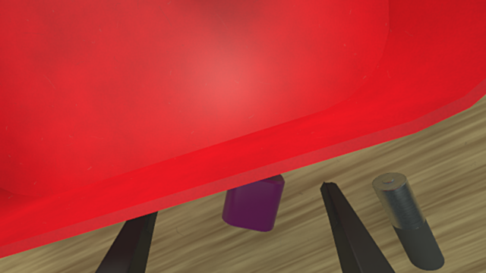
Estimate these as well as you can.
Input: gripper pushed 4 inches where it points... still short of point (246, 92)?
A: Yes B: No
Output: B
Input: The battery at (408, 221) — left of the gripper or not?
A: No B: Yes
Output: A
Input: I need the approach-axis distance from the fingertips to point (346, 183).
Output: 0.5 inches
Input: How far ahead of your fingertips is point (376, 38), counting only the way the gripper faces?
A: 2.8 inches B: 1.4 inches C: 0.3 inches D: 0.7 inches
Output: A
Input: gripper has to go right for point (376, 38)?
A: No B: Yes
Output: B
